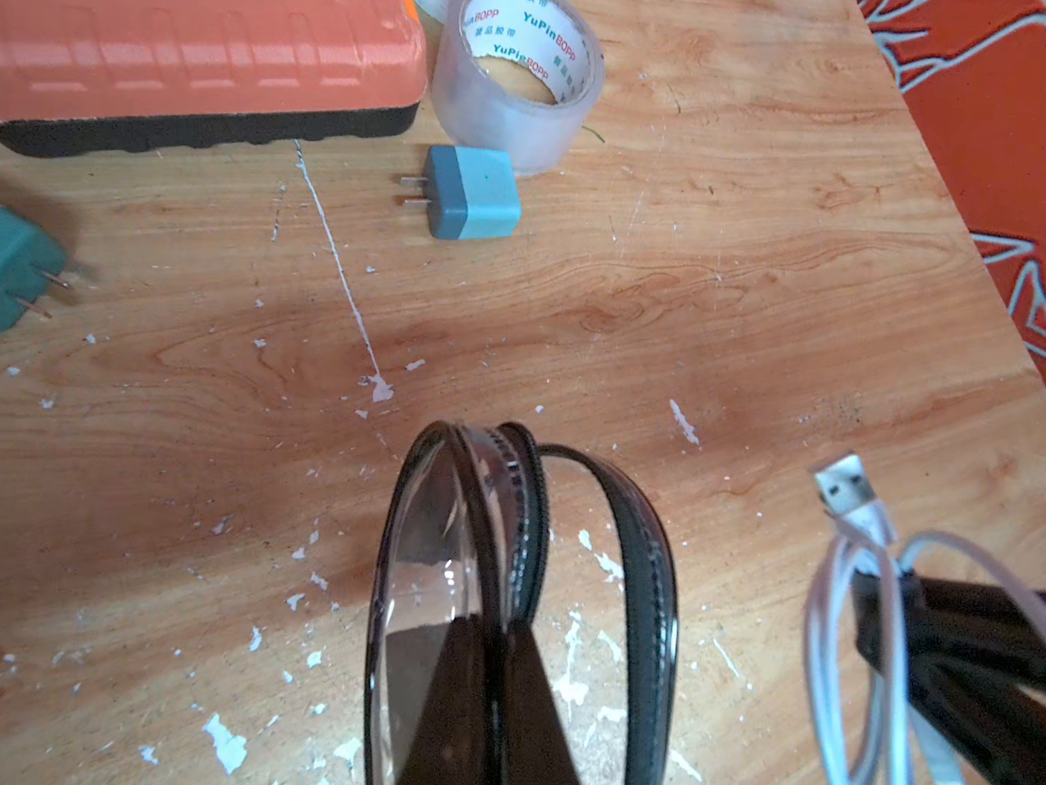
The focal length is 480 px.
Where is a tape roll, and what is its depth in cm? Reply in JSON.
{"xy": [509, 19], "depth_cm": 29.2}
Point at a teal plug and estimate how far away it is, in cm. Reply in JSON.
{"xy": [472, 200], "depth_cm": 24.7}
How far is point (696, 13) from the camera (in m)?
0.40
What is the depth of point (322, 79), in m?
0.22
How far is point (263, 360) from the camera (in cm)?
22.0
